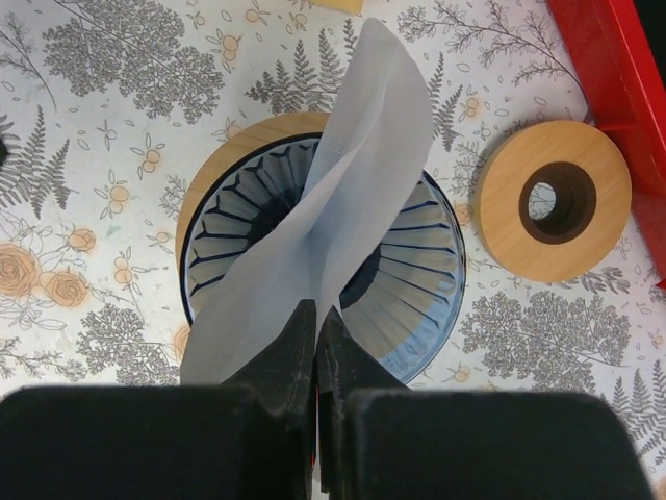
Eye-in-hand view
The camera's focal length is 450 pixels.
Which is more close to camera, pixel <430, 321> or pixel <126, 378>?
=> pixel <430, 321>
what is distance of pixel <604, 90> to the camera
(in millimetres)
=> 321 millimetres
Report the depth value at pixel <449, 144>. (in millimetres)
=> 344 millimetres
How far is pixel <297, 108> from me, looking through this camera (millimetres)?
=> 324 millimetres
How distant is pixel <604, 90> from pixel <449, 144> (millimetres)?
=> 110 millimetres
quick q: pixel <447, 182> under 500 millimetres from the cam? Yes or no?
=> yes
